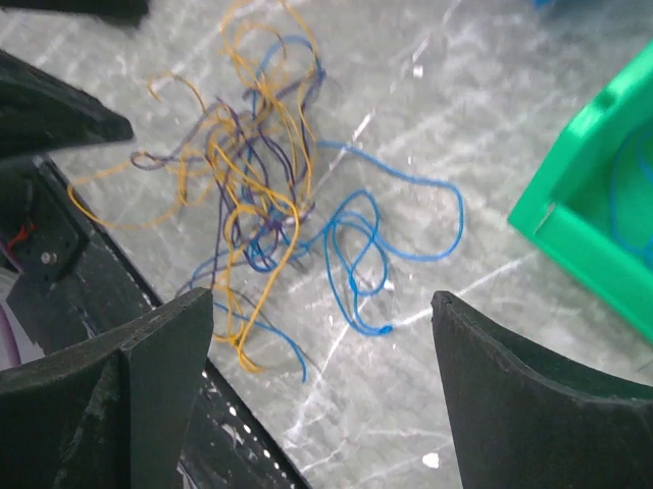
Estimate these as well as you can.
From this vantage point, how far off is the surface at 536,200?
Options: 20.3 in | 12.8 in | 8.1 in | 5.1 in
8.1 in
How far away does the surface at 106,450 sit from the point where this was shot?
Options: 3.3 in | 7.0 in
3.3 in
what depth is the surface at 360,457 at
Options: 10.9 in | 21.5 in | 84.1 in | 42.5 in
10.9 in
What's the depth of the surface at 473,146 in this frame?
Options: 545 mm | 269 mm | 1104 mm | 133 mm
269 mm
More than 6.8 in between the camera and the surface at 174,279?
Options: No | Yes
Yes
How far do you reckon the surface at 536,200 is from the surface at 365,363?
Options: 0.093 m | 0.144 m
0.144 m
